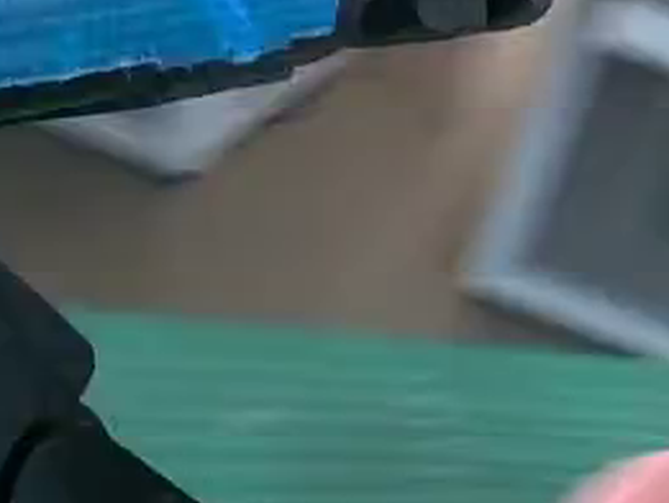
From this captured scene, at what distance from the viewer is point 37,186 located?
61.96 inches

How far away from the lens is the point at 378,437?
0.450 metres

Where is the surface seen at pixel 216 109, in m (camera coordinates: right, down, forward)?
(-0.202, -0.246, 1.726)

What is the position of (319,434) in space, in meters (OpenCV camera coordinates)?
(-0.007, 0.079, 0.444)

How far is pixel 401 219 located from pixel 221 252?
34.1 centimetres

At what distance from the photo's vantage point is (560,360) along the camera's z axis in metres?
0.519

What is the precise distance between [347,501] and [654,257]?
1.055 metres

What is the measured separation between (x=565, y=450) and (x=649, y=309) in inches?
39.46

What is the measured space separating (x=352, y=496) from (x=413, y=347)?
0.342 feet

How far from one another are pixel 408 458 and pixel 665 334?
1.052m

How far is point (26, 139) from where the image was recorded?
5.506ft

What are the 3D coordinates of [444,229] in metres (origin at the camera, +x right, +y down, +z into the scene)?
(0.188, -0.039, 1.715)

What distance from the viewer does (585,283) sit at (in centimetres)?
146.1

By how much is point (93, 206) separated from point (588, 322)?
0.769m

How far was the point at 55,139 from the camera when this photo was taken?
1.698 metres

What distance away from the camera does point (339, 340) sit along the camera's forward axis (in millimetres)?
497

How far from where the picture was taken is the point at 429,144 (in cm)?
195.7

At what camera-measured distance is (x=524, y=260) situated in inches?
59.21
